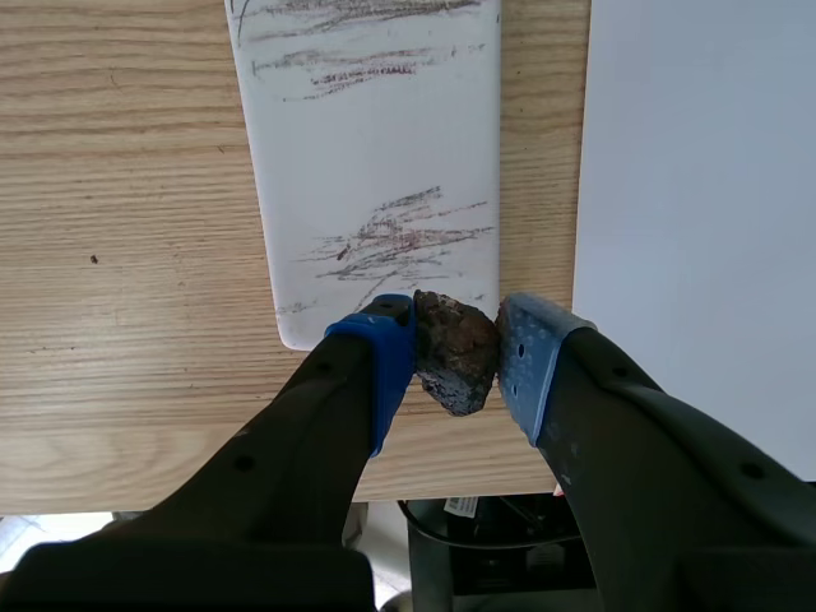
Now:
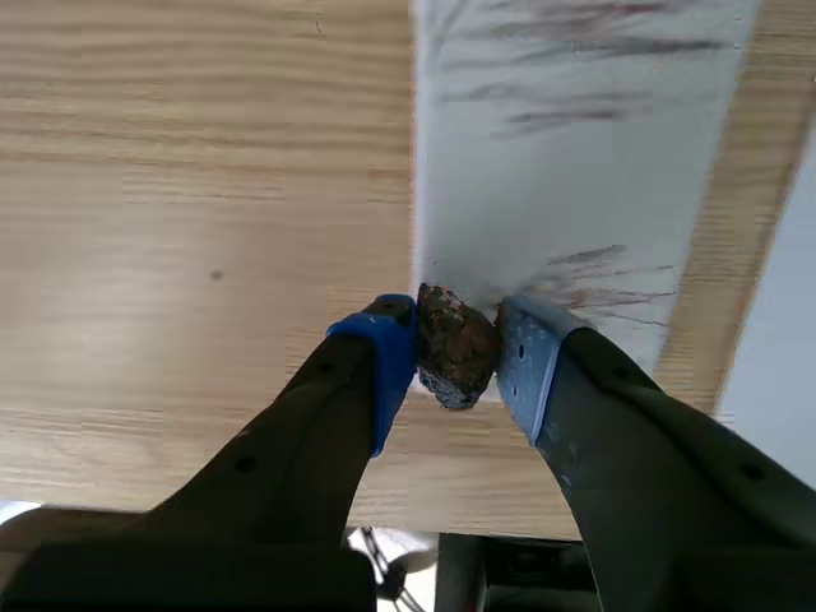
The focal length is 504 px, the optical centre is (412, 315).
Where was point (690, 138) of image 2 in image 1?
[474, 85]
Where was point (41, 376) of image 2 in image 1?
out of view
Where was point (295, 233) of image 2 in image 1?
[159, 211]
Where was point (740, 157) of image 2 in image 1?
[535, 106]
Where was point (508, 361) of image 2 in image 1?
on the gripper
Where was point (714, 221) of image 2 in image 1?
[528, 166]
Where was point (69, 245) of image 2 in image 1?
out of view
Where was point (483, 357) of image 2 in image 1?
moved
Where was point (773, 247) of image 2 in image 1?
[585, 186]
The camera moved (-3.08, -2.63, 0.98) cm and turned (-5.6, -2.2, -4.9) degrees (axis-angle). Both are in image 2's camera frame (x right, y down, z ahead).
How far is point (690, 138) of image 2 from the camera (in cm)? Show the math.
Same point in image 1: (474, 85)
Lens distortion: small
With the camera's turn undone = (474, 85) rotated by (5.6, 2.2, 4.9) degrees = (520, 28)
Parallax in x = 520 - 690 = -170 px
Pixels from centre = 520 - 412 = 108 px
Depth = (focal length × move right - pixels from centre × move ahead) / parallax = (504 × (-3.08) - 108 × 0.98) / (-170) = (-1552.32 - 105.84) / (-170) = -1658.16 / (-170) = 9.8 cm
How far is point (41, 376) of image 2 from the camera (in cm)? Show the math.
Same point in image 1: out of view, so can't triangulate
Depth by eye ≈ 15.0 cm
